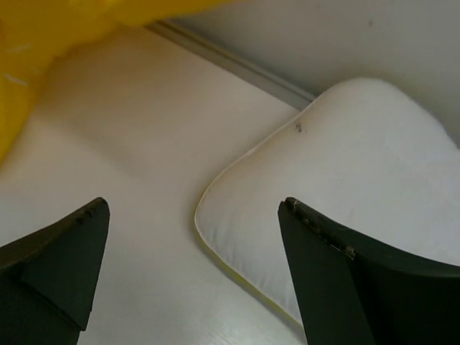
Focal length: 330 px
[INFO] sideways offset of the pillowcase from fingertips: 0.207 meters to the right
